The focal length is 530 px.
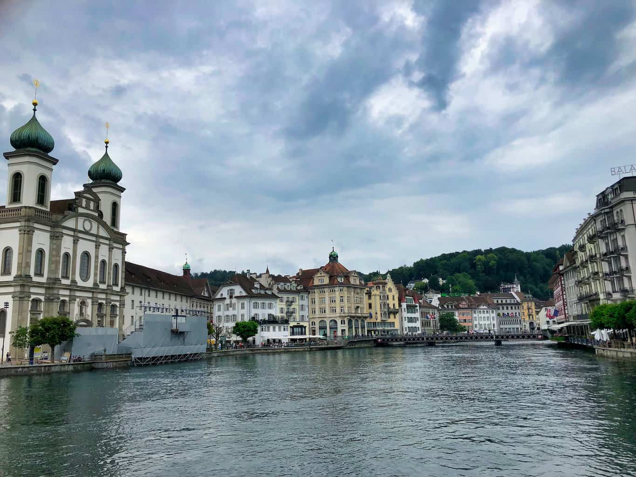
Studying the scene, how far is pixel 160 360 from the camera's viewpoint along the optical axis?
2793 inches

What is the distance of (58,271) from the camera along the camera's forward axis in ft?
215

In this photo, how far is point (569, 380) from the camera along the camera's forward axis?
38969 millimetres

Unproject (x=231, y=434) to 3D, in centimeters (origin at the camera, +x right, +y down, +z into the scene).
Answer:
(-378, 855, 2330)

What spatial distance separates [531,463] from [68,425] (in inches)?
801

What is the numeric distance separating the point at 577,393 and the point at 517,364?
2477 cm

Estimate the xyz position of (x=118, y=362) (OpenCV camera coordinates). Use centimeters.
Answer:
(-2407, 1490, 6431)

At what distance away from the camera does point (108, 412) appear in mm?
28781

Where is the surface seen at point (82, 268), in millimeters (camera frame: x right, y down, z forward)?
(-31610, 3975, 71750)

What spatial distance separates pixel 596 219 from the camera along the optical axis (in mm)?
73438

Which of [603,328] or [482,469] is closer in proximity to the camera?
[482,469]

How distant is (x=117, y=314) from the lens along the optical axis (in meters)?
78.1

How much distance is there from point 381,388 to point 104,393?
19343 mm

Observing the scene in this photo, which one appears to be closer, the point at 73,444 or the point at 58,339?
the point at 73,444

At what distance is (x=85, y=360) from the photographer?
5956cm

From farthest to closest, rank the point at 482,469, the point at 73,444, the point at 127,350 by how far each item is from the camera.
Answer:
the point at 127,350 > the point at 73,444 > the point at 482,469

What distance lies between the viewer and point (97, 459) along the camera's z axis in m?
19.2

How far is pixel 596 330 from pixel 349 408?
2065 inches

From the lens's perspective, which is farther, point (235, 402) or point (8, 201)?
point (8, 201)

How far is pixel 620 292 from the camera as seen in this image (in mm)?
67312

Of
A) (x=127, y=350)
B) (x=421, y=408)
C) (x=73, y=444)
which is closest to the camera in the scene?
(x=73, y=444)

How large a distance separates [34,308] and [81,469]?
166 feet

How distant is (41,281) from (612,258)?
2811 inches
